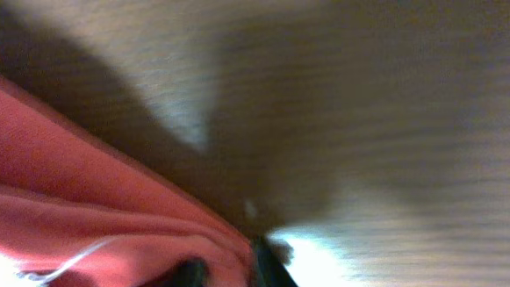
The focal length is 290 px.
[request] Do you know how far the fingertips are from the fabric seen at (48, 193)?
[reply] Approx. 6.6 centimetres.
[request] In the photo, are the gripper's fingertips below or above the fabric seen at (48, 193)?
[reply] Below.
